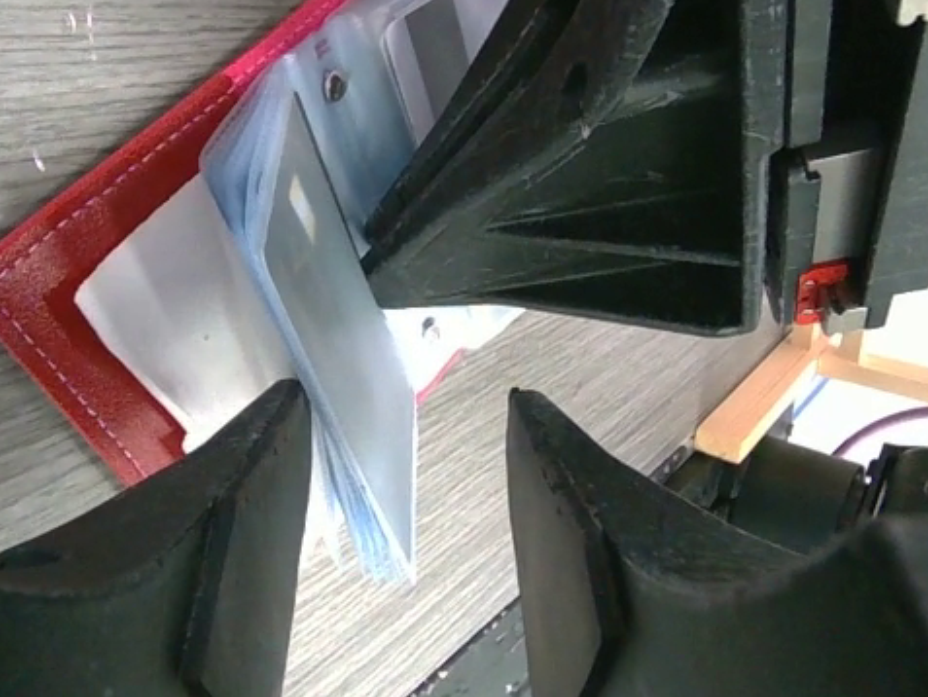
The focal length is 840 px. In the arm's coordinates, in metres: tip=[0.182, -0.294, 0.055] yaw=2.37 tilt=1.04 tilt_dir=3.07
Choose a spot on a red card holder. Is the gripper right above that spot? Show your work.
Red card holder: at (28, 275)
Spot straight below the gripper: (253, 355)
Offset right in the image: about -0.045 m
Offset up in the image: about 0.026 m
Image right, in the arm's axes = (cos(yaw), sin(yaw)) = (cos(2.37), sin(2.37)) = (-0.717, 0.697)
Image up, in the arm's axes = (-sin(yaw), cos(yaw)) = (-0.697, -0.717)
Move = offset right * image right + offset up * image up = -0.045 * (-0.717, 0.697) + 0.026 * (-0.697, -0.717) = (0.014, -0.050) m
New position = tip + move = (0.182, -0.294) + (0.014, -0.050) = (0.196, -0.344) m
Distance to move = sqrt(0.014^2 + (-0.050)^2) = 0.052 m
Lined up (within 0.02 m)? 0.052 >= 0.02, so no
